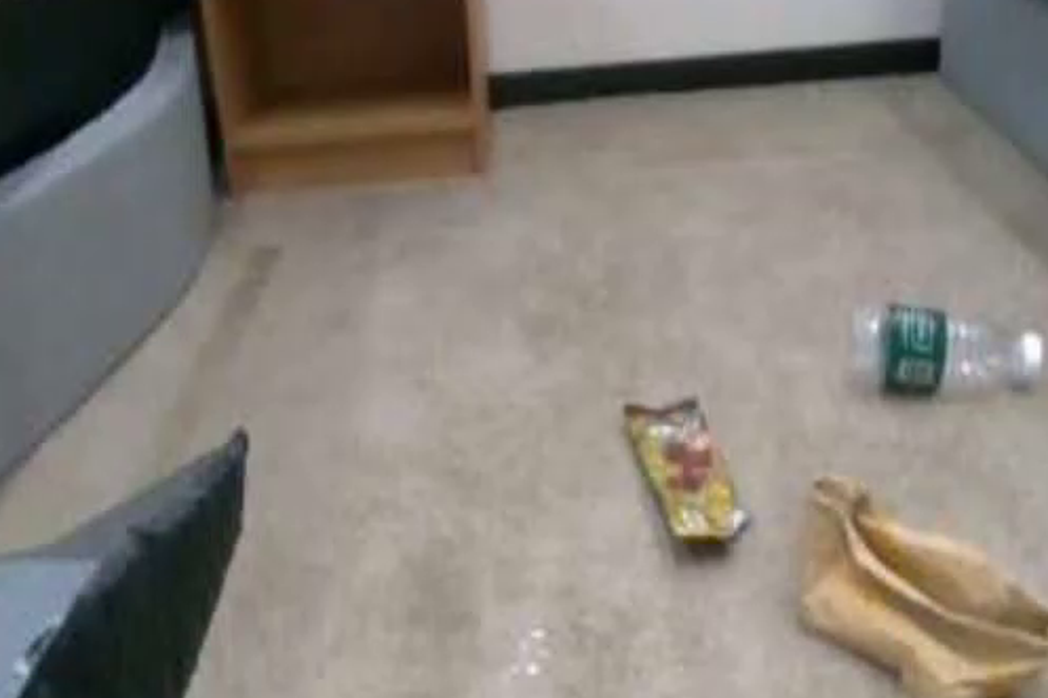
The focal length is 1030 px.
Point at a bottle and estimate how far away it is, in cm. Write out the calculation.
Pixel: (922, 353)
Endpoints: (852, 350), (1042, 350)
Span in pixels = 1042 - 852 = 190 px
Actual span ≈ 17.5 cm
Distance from the camera = focal length × actual span / span in pixels = 1030 × 17.5 / 190 = 94.9 cm
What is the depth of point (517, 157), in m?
1.63
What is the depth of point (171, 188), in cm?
122.2
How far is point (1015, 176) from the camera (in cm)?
143.4
